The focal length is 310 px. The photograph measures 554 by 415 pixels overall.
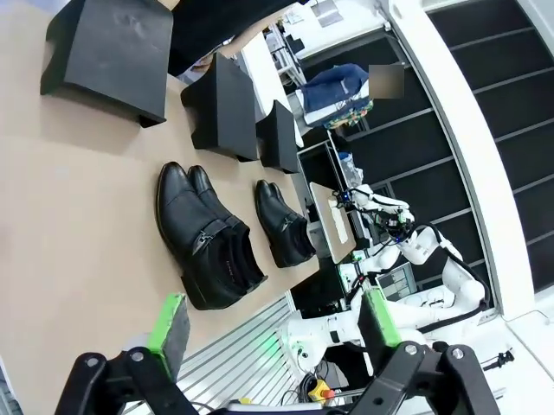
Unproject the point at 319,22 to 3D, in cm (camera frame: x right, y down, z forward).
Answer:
(70.9, -312.5, 447.2)

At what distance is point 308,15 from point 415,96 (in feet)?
7.283

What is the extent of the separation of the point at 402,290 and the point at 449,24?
13.120ft

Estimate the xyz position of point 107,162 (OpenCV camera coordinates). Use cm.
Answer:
(-26.2, -7.8, 43.6)

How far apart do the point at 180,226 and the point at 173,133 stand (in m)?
0.243

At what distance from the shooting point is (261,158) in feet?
3.547

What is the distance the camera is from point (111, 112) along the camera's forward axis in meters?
0.466

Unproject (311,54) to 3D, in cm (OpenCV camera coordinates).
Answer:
(56.2, -256.0, 465.1)

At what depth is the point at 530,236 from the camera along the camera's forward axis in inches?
133.45

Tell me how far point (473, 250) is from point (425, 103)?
233.3cm

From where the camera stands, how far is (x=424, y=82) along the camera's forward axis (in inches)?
161.32

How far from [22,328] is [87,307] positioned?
99 mm

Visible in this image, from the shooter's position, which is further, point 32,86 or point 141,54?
point 141,54

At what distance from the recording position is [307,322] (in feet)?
3.583

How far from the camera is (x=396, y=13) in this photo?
3.992m

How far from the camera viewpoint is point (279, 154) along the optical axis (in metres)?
1.056

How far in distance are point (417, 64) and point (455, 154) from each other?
146.4 cm

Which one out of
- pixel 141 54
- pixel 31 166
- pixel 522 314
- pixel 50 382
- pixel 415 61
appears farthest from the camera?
pixel 415 61

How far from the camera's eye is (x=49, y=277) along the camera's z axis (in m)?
0.291

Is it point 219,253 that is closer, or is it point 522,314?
point 219,253

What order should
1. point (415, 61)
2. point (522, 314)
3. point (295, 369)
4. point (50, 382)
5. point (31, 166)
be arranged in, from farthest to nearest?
point (415, 61), point (522, 314), point (295, 369), point (31, 166), point (50, 382)

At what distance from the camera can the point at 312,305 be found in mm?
2149
